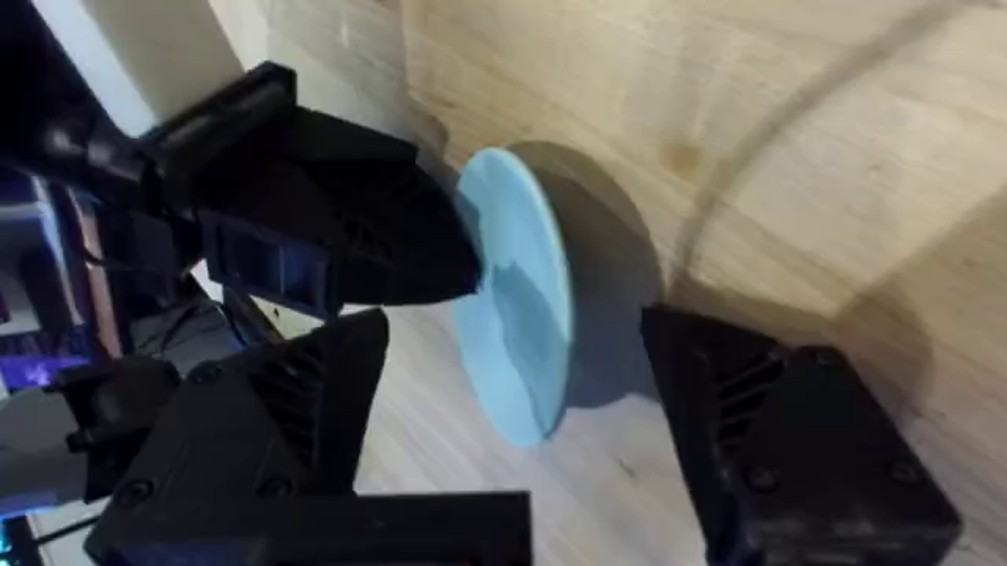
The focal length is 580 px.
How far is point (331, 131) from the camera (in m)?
0.254
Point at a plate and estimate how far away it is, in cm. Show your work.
Location: (520, 315)
Opposite edges: (512, 154), (512, 442)
Size in the image = 442 - 154 = 288 px
Real size ≈ 11.3 cm
Distance = focal length * real size / size in the image = 580 * 11.3 / 288 = 22.8 cm
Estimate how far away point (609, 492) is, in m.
0.249
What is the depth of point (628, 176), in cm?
19.8
